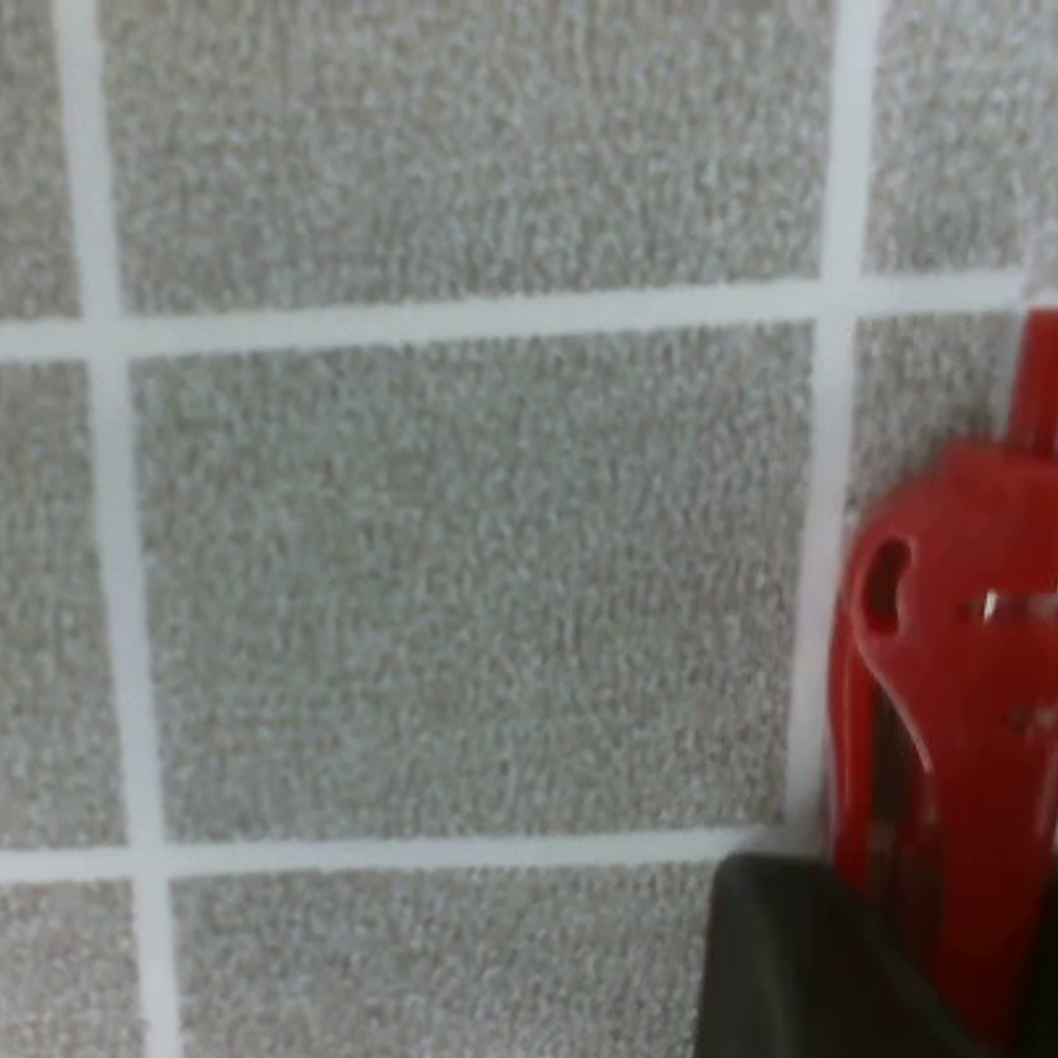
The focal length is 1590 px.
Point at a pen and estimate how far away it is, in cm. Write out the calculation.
Position in the image: (970, 683)
Edge pixels: (903, 920), (1039, 299)
Size in pixels = √((1039 - 903)² + (920 - 299)²) = 636 px
Physical size ≈ 4.2 cm
Depth = focal length · physical size / size in pixels = 1590 · 4.2 / 636 = 10.5 cm
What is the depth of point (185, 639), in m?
0.110
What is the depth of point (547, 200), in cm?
10.1
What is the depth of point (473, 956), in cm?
11.8
